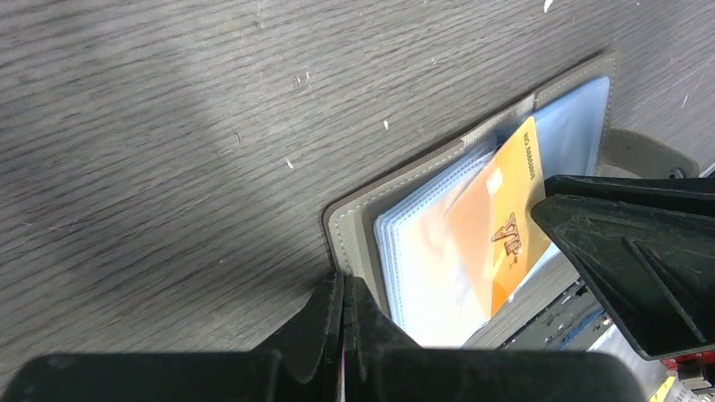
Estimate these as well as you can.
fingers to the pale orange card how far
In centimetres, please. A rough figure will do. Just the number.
8

